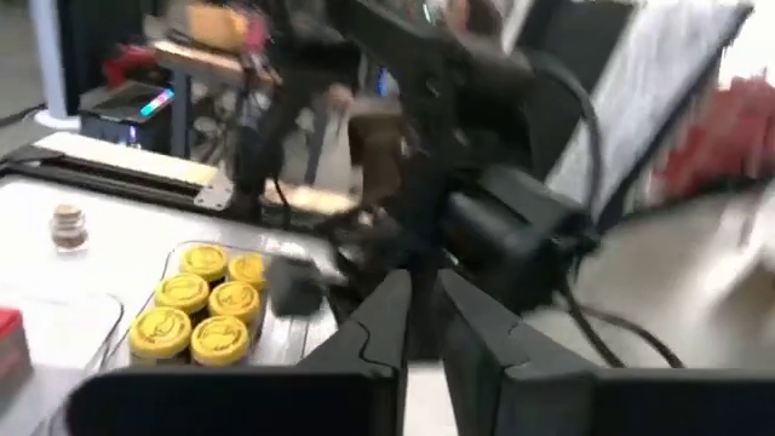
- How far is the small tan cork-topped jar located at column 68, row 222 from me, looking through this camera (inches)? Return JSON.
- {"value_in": 20.3}
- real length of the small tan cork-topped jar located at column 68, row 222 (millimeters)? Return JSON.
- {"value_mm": 60}
